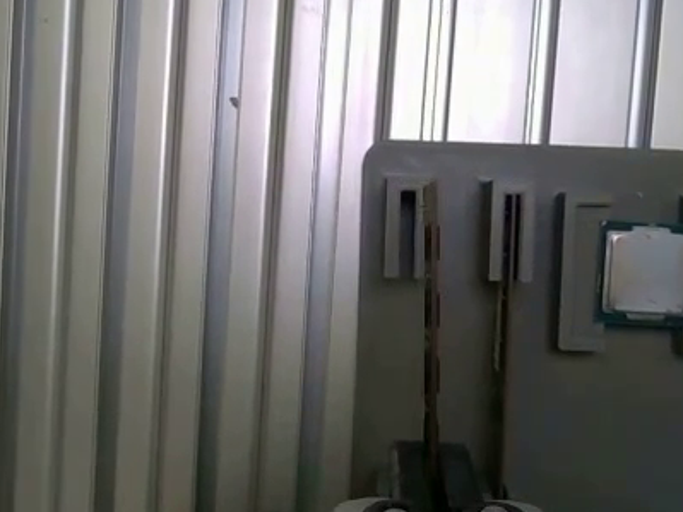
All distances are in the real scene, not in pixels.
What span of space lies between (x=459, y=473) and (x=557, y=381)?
0.13 meters

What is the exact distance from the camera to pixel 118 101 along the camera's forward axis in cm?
26.1

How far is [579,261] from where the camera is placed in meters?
0.24

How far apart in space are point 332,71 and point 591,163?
0.337 ft

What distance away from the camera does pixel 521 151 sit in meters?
0.25

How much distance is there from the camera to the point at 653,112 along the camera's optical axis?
248mm

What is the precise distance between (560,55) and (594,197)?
0.187ft

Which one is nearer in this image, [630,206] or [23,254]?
[630,206]

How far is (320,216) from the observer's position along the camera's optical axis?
0.850ft

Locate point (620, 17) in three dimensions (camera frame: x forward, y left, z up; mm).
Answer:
(249, -106, 90)

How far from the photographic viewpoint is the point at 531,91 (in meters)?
0.25

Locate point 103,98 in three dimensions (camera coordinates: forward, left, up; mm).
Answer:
(261, 90, 60)

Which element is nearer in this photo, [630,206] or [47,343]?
[630,206]

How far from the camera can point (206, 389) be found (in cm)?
26.6

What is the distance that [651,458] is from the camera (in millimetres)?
251

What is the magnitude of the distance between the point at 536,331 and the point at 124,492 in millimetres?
172

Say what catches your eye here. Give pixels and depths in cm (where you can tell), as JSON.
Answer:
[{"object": "ram", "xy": [430, 333]}, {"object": "grey tray", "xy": [569, 427], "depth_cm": 25.2}]
